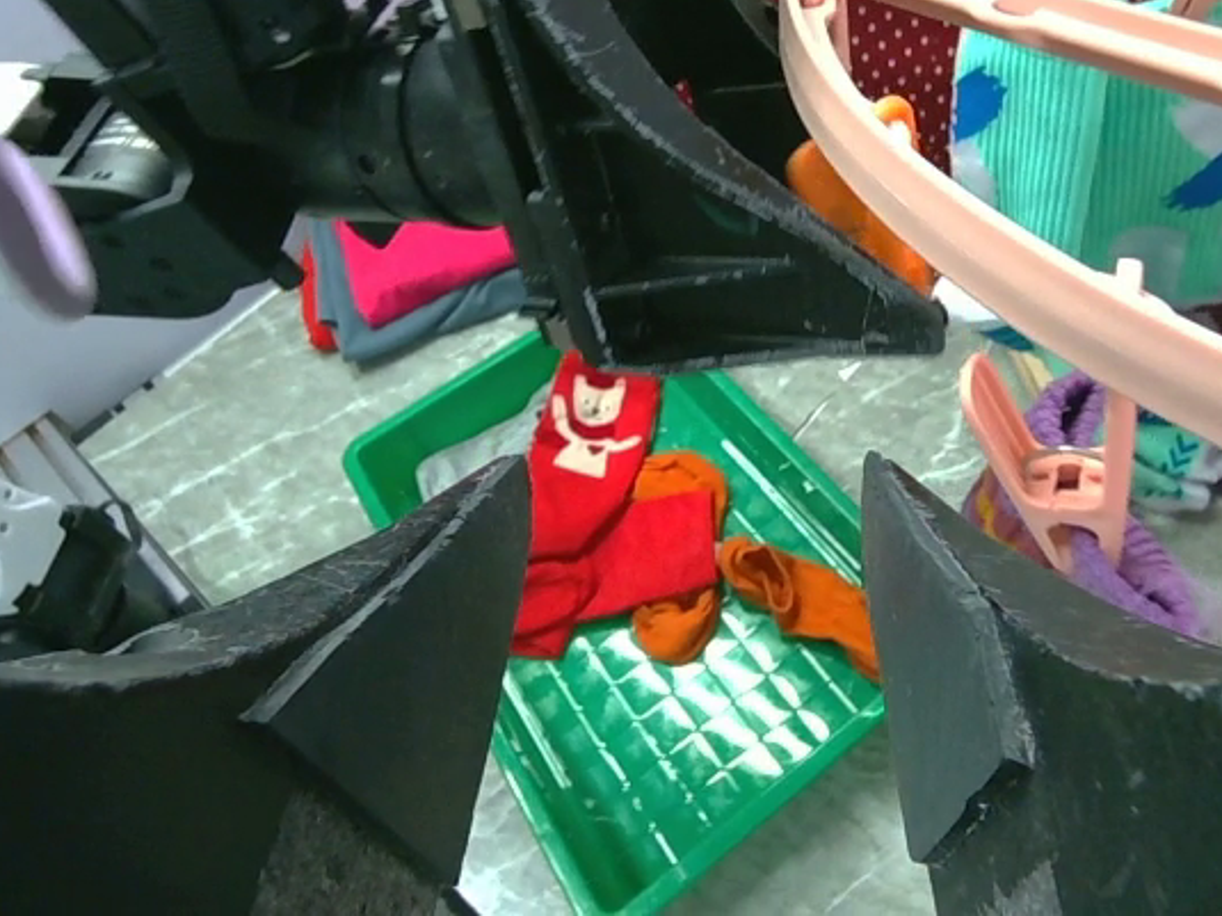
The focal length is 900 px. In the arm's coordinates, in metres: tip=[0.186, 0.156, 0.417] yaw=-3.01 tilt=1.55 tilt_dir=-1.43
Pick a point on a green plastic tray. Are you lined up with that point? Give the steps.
Green plastic tray: at (642, 766)
Where the gripper would land, going straight down: (848, 883)
Error right in the picture ~ -0.114 m
Error up in the picture ~ 0.060 m
Picture right, in the arm's axes = (cos(yaw), sin(yaw)) = (cos(-3.01), sin(-3.01)) = (-0.991, -0.131)
Picture up, in the arm's axes = (-sin(yaw), cos(yaw)) = (0.131, -0.991)
Move = error right * picture right + error up * picture up = -0.114 * (-0.991, -0.131) + 0.060 * (0.131, -0.991) = (0.121, -0.045) m
Goal = tip + move = (0.186, 0.156) + (0.121, -0.045) = (0.307, 0.111) m
Length of the move = sqrt(0.121**2 + (-0.045)**2) = 0.129 m
Lined up (within 0.02 m)? 0.129 >= 0.02, so no
